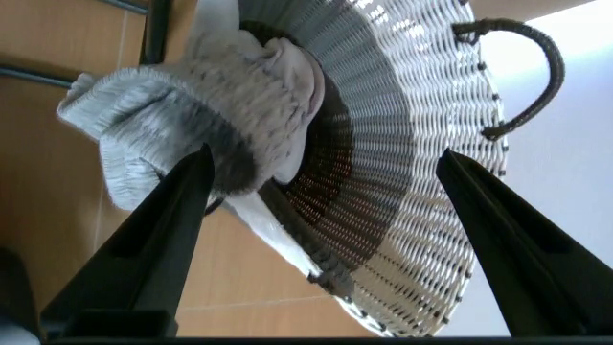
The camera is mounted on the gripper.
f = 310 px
How far do you reckon the spot at [459, 108] is from the spot at [380, 69]? [meters] Use a full sentence. The segment joining the spot at [459, 108] and the spot at [380, 69] has a length of 0.139 meters.
How far are the spot at [482, 121] and the spot at [422, 54] from each other? [meters] Use a full sentence. In the real scene, the spot at [482, 121] and the spot at [422, 54] are separated by 0.122 meters, point to point.
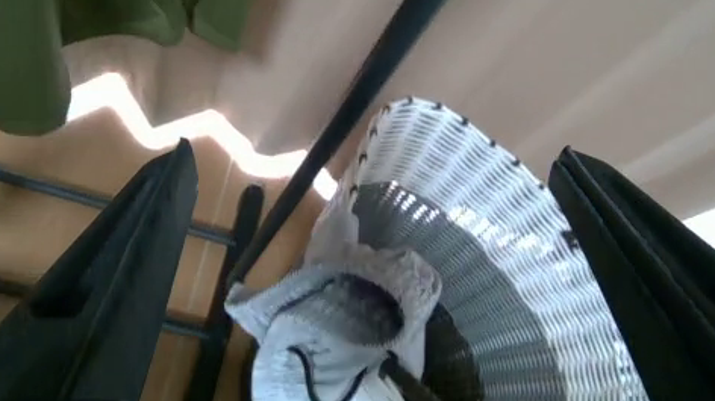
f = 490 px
How far do you reckon the spot at [600, 342] is from the spot at [602, 74]? [meters] Use a full sentence. The segment joining the spot at [600, 342] and the spot at [602, 74] has a length of 0.351 meters.
How far are the spot at [627, 15] and the spot at [541, 220] from each other? [meters] Use a full sentence. In the real scene, the spot at [627, 15] and the spot at [541, 220] are separated by 0.263 meters, point to point.
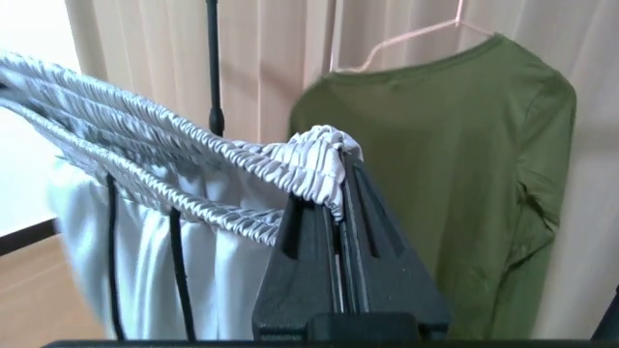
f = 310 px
How far do you reckon the spot at [578, 227] is from the spot at [546, 40]? [meters] Use a full sentence. The segment joining the spot at [578, 227] and the spot at [546, 40] has a length of 0.334 meters.
How far are the spot at [168, 97] and the spot at [594, 252] from each other? [meters] Use a full sentence. In the real scene, the spot at [168, 97] and the spot at [594, 252] are separated by 1.032 meters, point to point.
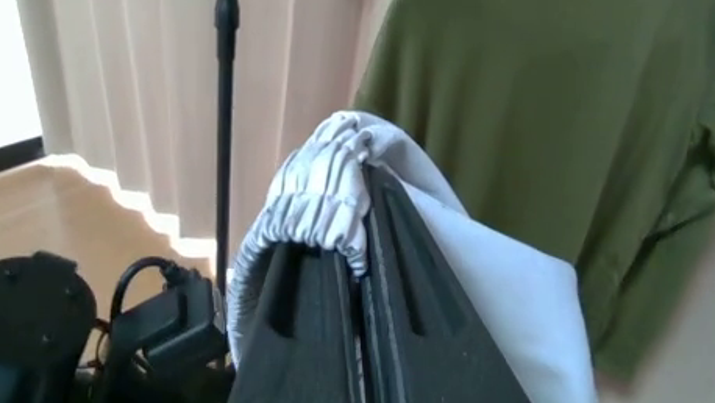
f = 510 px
How far do you reckon the spot at [342, 16] is from the spot at [714, 188]? [meters] Use a full sentence. The segment joining the spot at [342, 16] and the spot at [714, 188] has a length of 0.505 meters.
How far are the spot at [52, 196] and the spot at [689, 300] from each other? [meters] Use a full sentence. In the real scene, the spot at [52, 196] and the spot at [689, 300] are separated by 1.496 meters, point to point.
